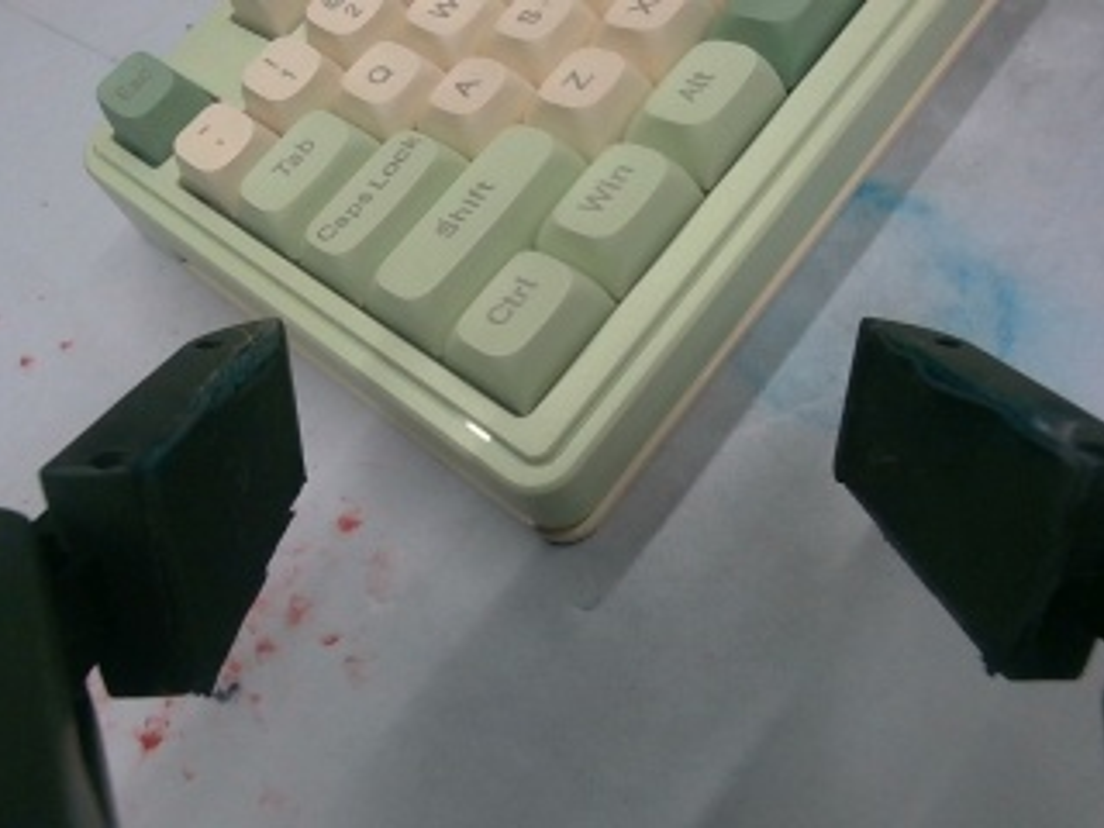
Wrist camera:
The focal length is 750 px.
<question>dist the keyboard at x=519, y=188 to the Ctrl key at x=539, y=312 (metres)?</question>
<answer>They're about 0.024 metres apart.</answer>
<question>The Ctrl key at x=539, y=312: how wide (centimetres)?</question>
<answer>Looks like 2.2 centimetres.</answer>
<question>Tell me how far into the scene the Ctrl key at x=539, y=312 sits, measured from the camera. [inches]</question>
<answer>The camera is 4.3 inches from the Ctrl key at x=539, y=312.</answer>
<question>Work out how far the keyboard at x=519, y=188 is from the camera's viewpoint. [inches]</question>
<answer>4.7 inches or so.</answer>
